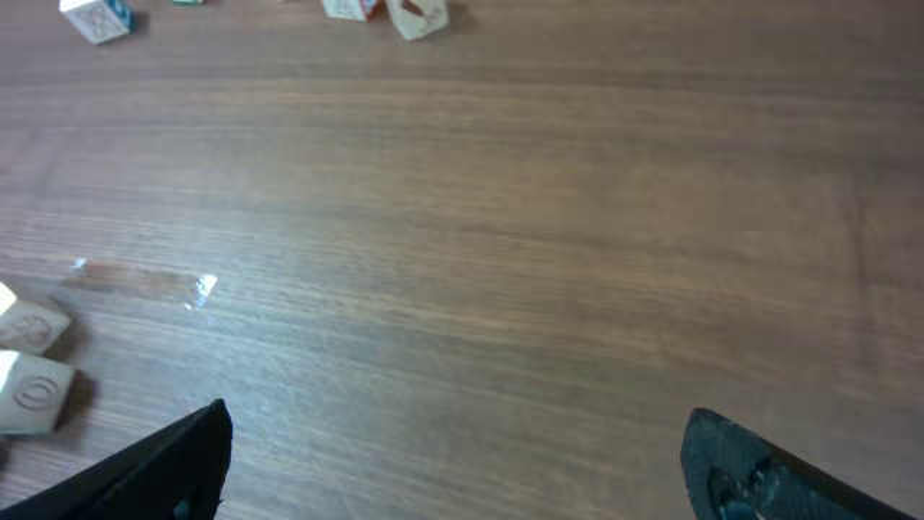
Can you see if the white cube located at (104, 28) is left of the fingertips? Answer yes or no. Yes
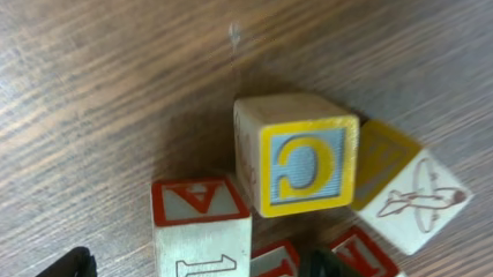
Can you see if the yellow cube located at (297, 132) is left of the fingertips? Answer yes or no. No
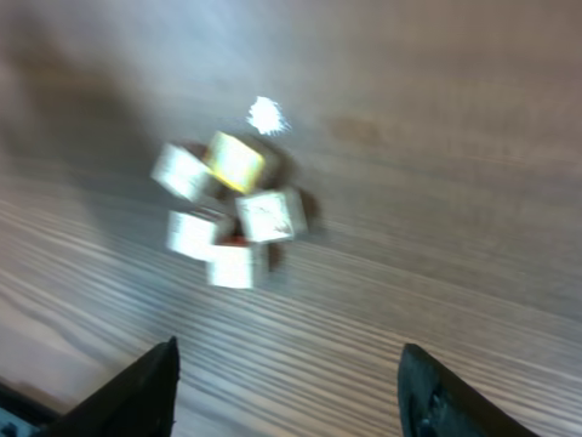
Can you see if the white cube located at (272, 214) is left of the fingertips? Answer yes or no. Yes
